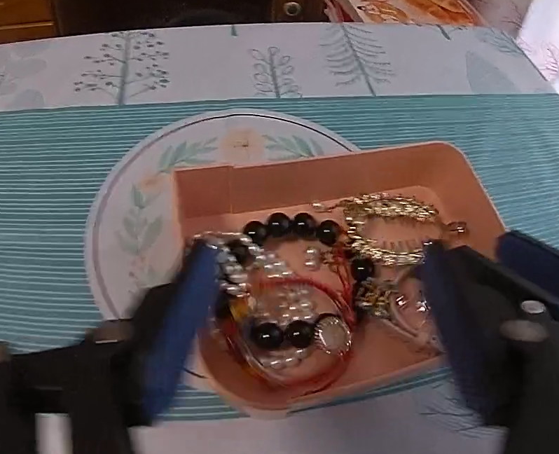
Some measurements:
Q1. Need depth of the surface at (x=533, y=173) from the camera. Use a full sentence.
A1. From the viewpoint of this photo, the surface at (x=533, y=173) is 0.305 metres away.

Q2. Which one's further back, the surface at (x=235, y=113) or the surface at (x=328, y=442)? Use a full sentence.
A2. Looking at the surface at (x=235, y=113) and the surface at (x=328, y=442), the one further back is the surface at (x=235, y=113).

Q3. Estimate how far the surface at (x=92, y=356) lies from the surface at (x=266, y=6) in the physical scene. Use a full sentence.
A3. Taking depth into account, the surface at (x=266, y=6) and the surface at (x=92, y=356) are 0.912 metres apart.

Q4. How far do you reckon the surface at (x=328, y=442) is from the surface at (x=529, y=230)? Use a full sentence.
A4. A string stretched from the surface at (x=328, y=442) to the surface at (x=529, y=230) would measure 0.202 metres.

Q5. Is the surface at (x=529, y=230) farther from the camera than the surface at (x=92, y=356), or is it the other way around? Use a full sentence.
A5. Seen from the camera, of the surface at (x=529, y=230) and the surface at (x=92, y=356) the further one is the surface at (x=529, y=230).

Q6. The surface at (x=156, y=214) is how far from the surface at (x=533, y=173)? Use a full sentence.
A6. As the crow flies, the surface at (x=533, y=173) to the surface at (x=156, y=214) is 0.287 metres.

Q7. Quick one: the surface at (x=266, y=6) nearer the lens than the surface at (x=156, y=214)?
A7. no

